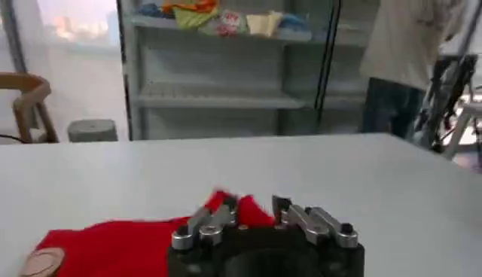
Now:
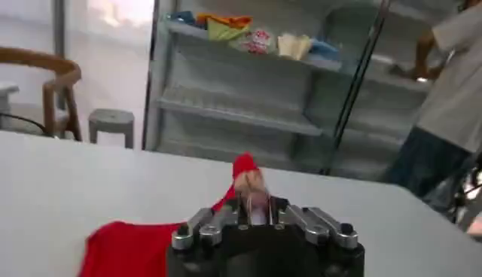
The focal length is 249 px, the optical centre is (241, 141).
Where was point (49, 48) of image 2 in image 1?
[9, 68]
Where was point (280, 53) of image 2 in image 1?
[251, 32]
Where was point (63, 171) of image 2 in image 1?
[65, 170]
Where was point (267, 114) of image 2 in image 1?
[249, 96]
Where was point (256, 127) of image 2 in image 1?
[239, 111]
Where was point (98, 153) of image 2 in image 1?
[95, 150]
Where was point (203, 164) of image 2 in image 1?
[201, 143]
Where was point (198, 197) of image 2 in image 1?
[205, 171]
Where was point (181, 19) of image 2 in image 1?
[145, 13]
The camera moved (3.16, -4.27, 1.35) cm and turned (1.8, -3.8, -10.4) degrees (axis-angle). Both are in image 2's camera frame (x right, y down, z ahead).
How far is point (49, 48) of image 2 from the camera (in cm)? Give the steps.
Match in image 1: (9, 68)
Lens distortion: small
With the camera's turn undone = (9, 68) rotated by (-1.8, 3.8, 10.4) degrees = (55, 44)
Shift in x = 55 - 49 = 6 px, too small to triangulate
Depth ≈ 158.4 cm
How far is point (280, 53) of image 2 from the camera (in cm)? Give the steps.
Match in image 1: (251, 32)
Lens distortion: small
With the camera's turn undone = (251, 32) rotated by (-1.8, 3.8, 10.4) degrees = (286, 45)
Shift in y = 45 - 53 = -8 px, too small to triangulate
Depth ≈ 118.7 cm
